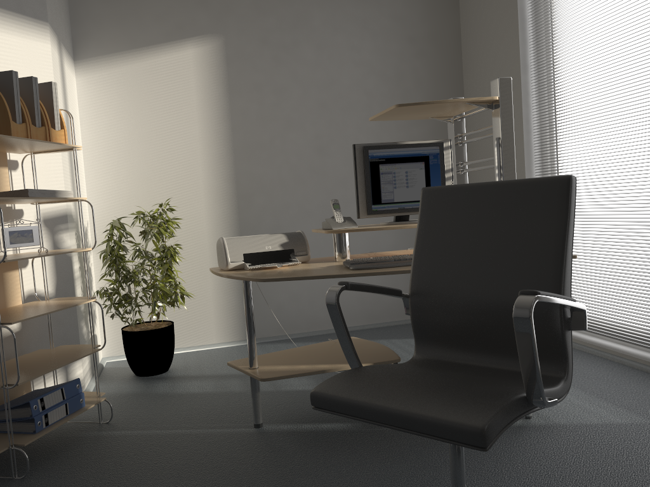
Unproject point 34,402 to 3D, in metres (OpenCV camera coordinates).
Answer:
(-1.23, 0.68, 2.39)

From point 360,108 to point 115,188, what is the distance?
196cm

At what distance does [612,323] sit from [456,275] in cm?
218

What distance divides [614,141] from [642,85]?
331 mm

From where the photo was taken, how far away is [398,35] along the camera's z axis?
4.53 metres

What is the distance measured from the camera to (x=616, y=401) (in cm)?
265

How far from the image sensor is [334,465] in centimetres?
219

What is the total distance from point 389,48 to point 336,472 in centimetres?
343

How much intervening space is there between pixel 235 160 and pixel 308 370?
2.18 m

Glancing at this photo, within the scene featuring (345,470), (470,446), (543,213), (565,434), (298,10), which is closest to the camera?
(470,446)

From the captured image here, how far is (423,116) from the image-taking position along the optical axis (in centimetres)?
306

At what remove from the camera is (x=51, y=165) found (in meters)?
3.12

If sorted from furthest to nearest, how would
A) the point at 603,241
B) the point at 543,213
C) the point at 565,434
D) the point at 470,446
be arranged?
the point at 603,241, the point at 565,434, the point at 543,213, the point at 470,446

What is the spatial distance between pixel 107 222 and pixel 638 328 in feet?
11.5

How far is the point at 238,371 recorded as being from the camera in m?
3.57

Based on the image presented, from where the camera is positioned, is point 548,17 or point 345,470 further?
point 548,17

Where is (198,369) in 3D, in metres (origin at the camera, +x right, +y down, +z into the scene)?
(-0.83, 0.83, 3.69)

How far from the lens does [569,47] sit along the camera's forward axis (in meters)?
3.56

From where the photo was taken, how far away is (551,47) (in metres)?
3.71

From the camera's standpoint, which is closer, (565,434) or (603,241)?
(565,434)

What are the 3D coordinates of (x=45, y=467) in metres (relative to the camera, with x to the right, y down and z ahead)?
(-1.17, 0.94, 2.35)

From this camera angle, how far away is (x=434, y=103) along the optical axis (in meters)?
2.69
